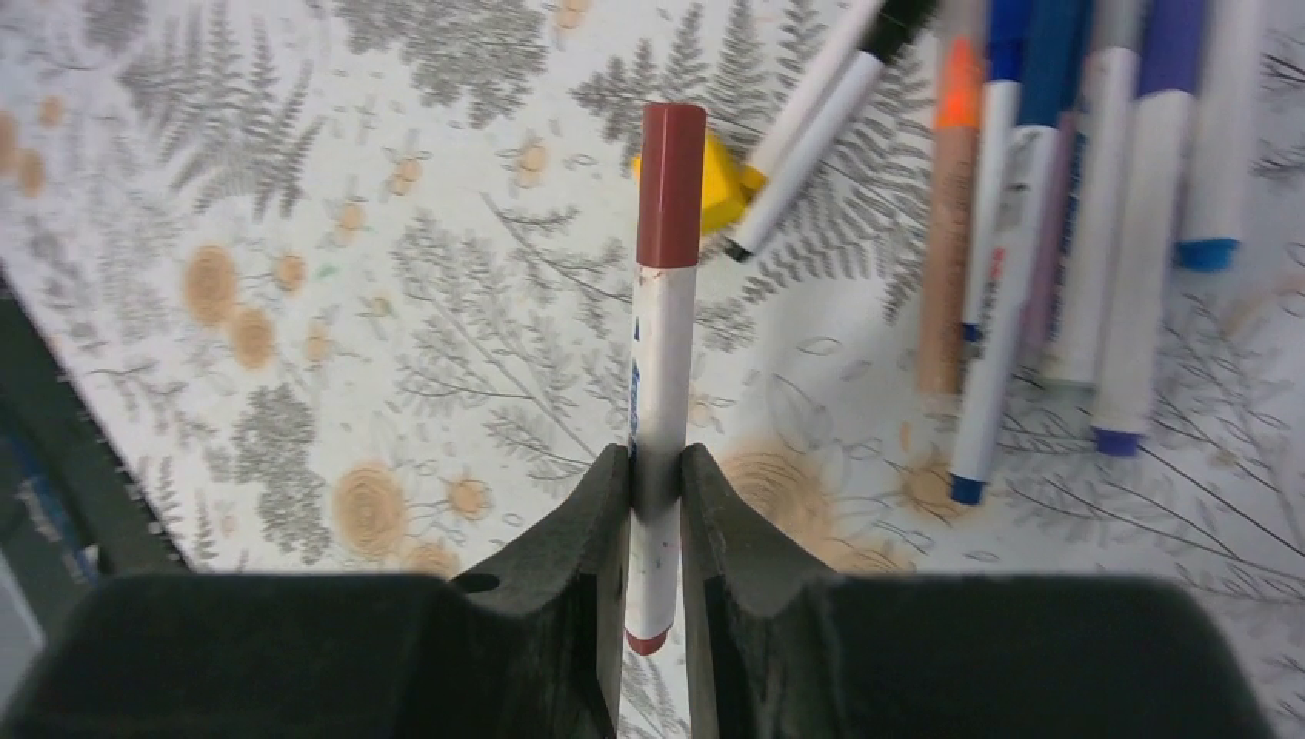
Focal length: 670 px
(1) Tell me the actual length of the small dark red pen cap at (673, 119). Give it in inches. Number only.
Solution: 1.2
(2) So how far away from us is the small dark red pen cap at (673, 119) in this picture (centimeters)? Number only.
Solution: 12.2
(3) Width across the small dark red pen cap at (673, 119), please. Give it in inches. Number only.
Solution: 0.4
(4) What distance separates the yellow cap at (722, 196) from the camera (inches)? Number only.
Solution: 7.8
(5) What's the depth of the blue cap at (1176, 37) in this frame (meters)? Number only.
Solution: 0.164
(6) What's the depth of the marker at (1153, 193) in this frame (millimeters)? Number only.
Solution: 167
